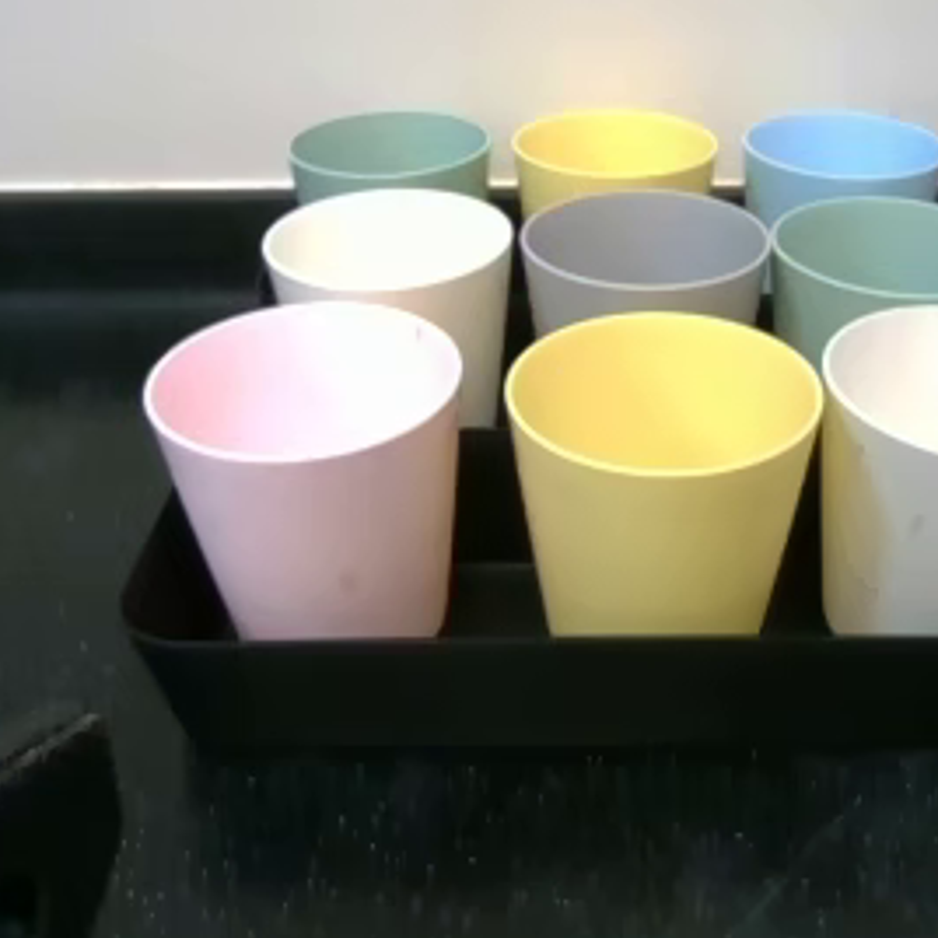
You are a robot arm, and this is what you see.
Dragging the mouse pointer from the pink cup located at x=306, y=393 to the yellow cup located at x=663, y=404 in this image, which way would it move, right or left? right
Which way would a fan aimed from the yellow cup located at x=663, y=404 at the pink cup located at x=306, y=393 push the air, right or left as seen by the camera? left
